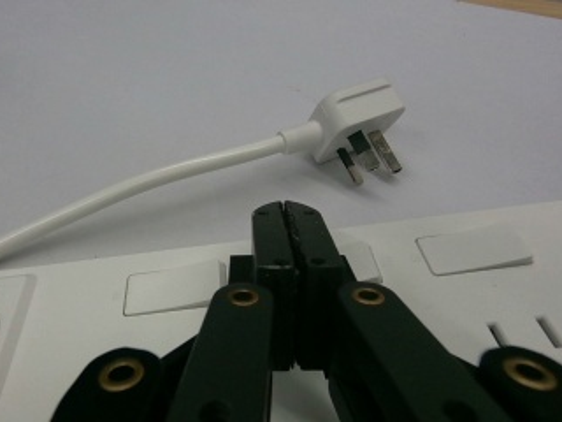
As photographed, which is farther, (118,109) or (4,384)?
(118,109)

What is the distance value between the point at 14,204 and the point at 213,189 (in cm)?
9.2

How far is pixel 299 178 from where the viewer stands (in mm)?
174

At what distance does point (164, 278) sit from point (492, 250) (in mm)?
96

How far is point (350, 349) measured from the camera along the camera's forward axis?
6.5 cm

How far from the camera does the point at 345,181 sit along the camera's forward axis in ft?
0.565

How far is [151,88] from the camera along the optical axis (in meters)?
0.232

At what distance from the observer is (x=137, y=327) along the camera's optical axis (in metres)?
0.100

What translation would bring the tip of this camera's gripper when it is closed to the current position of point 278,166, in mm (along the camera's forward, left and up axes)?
(67, 1, 27)

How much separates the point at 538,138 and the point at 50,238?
0.741 feet

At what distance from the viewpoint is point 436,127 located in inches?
7.77

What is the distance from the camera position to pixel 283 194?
167 mm

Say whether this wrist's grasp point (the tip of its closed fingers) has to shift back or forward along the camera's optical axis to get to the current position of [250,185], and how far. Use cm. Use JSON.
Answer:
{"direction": "forward", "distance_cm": 5.8}

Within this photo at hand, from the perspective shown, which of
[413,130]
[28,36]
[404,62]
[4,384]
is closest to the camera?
[4,384]

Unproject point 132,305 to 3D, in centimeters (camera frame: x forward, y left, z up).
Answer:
(10.4, 4.2, -2.6)

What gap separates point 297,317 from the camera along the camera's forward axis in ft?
0.254

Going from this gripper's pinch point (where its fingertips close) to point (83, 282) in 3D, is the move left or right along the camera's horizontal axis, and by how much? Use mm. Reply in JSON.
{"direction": "left", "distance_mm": 59}

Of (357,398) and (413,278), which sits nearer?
(357,398)

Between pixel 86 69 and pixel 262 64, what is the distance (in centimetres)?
12.2

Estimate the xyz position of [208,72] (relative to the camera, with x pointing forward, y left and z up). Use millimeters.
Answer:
(243, 47, 89)

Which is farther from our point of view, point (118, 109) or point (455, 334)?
point (118, 109)

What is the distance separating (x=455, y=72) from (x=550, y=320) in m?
0.174

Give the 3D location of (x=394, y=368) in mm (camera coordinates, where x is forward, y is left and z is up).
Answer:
(53, -15, -21)

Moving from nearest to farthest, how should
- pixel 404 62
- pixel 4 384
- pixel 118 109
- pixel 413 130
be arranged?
pixel 4 384, pixel 413 130, pixel 118 109, pixel 404 62

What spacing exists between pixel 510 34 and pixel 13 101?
32.8cm

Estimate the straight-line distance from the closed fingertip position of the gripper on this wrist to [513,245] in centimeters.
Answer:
6.8

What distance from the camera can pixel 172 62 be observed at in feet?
0.837
